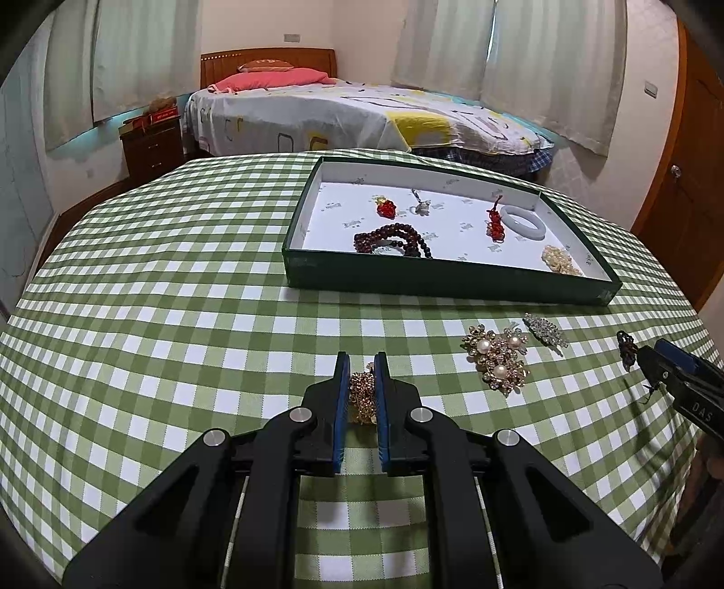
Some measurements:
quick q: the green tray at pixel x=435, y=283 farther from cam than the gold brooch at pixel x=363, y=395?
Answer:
yes
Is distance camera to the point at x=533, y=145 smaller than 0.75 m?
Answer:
no
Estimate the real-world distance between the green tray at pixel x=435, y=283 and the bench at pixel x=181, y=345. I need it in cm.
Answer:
Roughly 18.2 cm.
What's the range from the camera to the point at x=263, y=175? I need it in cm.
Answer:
The camera is 35.5 cm from the point at x=263, y=175.
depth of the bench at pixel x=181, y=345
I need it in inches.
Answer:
I'd estimate 6.1 in.
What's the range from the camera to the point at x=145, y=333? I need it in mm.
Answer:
Roughly 155 mm from the viewpoint.
